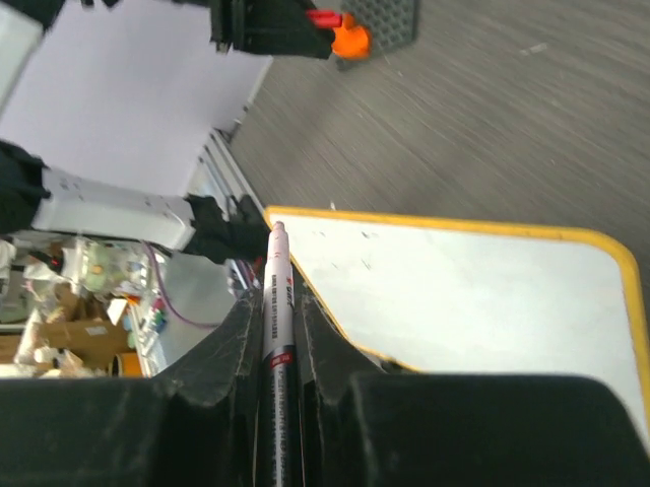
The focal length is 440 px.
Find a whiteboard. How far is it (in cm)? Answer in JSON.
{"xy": [454, 296], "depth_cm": 31.3}
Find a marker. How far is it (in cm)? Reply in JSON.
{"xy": [277, 456], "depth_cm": 9.7}
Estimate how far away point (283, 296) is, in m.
0.138
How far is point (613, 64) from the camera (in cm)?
35.9
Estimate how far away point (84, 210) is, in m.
0.518
